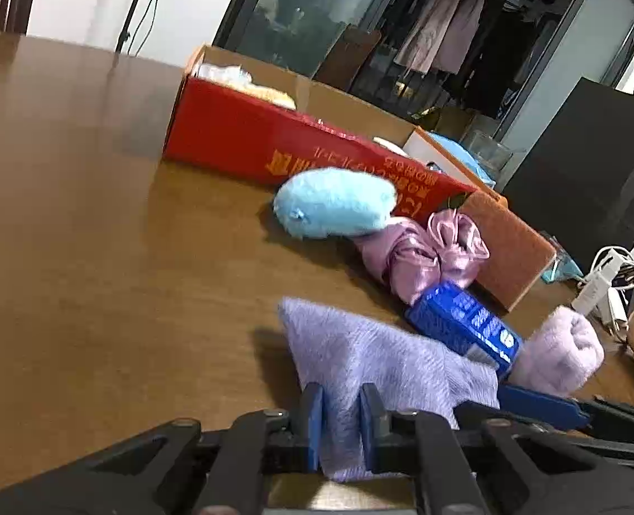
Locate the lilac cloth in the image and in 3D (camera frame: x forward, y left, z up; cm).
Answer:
[377,362], at (15.6, -2.3, -4.0)

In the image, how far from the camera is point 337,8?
1.81 metres

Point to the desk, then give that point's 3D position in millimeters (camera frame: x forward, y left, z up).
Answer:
(66, 256), at (186, 128, 3)

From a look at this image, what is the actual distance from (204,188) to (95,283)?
0.446 ft

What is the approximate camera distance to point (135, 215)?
23.8cm

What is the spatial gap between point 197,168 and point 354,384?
0.783 feet

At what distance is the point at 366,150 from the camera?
1.119ft

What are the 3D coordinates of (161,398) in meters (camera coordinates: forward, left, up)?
(0.149, 0.062, -0.054)

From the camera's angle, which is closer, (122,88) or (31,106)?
(31,106)

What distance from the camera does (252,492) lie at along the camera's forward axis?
0.07 meters

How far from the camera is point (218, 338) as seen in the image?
0.619 ft

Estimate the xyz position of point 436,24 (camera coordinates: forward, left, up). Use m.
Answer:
(2.727, -0.868, 1.798)

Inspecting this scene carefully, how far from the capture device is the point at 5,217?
0.18m

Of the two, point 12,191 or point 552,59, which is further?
point 552,59

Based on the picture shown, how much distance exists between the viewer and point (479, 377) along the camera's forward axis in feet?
0.56

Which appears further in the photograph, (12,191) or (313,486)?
(12,191)

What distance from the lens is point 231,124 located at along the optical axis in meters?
0.30

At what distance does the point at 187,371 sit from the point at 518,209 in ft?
2.29

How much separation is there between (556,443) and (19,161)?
32.2cm
